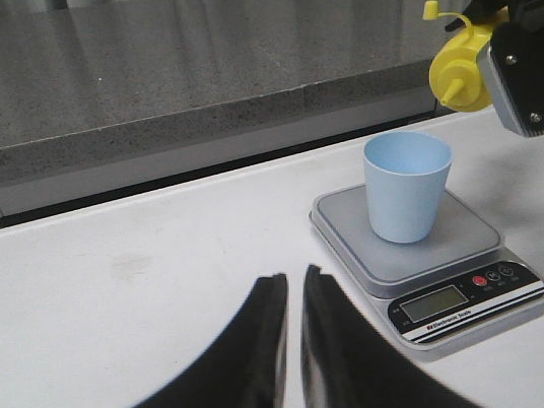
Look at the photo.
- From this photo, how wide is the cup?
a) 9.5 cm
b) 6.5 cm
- b
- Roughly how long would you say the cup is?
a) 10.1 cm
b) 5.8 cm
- a
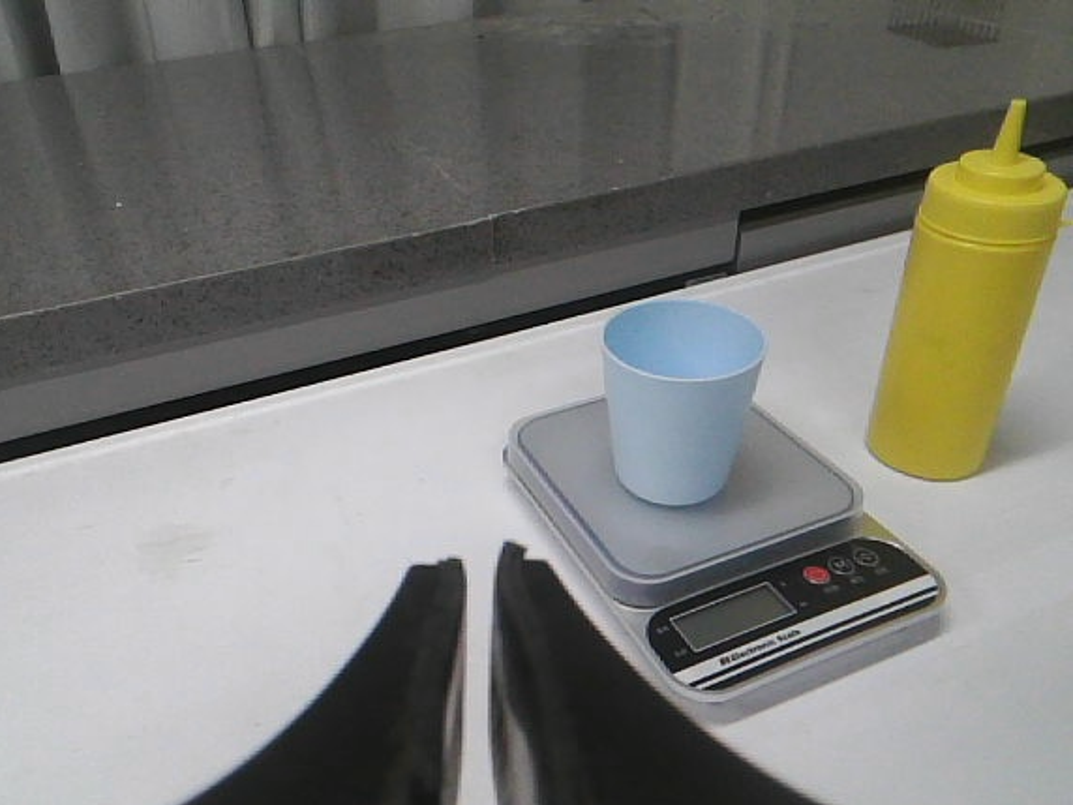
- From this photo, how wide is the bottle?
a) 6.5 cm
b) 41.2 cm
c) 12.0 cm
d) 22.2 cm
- a
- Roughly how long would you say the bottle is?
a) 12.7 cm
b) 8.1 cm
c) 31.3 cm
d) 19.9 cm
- d
